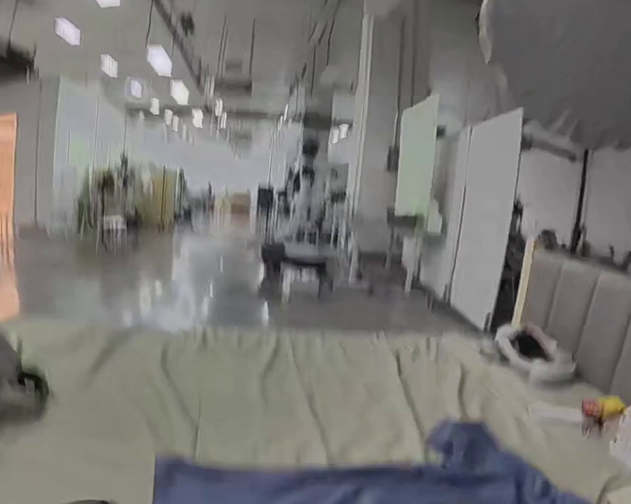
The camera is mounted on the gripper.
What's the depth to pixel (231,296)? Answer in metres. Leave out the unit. 3.55
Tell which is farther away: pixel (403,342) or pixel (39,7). pixel (39,7)
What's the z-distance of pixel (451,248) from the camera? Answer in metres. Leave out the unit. 3.94
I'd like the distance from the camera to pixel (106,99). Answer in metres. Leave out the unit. 6.96
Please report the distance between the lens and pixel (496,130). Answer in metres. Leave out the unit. 3.16
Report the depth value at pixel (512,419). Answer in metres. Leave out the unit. 0.80
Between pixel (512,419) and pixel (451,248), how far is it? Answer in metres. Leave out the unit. 3.29
